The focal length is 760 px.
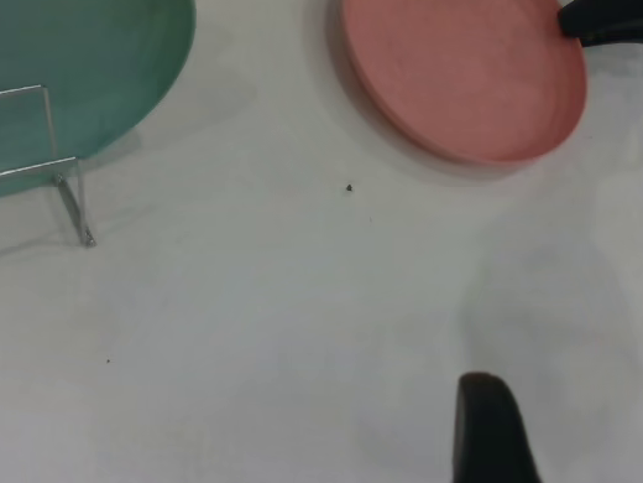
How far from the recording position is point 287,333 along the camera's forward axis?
1.419ft

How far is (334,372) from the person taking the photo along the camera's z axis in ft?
1.43

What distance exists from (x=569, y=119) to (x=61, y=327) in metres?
0.39

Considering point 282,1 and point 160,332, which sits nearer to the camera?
point 160,332

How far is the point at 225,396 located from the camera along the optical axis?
40.6cm

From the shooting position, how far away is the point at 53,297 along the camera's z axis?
0.39m

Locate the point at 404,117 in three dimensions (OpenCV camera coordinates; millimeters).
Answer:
(58, -86, 522)

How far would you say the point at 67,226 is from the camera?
409 mm

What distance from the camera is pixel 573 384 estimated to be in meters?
0.49

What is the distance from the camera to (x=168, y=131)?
45.2cm

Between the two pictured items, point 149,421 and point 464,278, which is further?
point 464,278

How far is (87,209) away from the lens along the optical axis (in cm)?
41.6

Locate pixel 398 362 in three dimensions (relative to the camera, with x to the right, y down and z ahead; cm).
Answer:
(4.6, 7.3, 45.2)

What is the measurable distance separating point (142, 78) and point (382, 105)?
18.1 cm

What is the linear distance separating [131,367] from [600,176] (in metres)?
0.38

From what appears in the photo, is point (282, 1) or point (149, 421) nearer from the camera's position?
point (149, 421)

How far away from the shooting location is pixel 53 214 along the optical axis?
0.41 meters

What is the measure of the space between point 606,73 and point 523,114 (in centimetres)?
11.1

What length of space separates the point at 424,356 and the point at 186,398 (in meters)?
0.15

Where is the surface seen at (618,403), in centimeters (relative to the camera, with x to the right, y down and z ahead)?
(19.9, 10.8, 50.3)

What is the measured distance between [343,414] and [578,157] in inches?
11.25

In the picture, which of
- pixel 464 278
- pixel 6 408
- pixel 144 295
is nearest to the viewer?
pixel 6 408

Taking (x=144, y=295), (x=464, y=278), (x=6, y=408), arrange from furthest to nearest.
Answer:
(x=464, y=278)
(x=144, y=295)
(x=6, y=408)
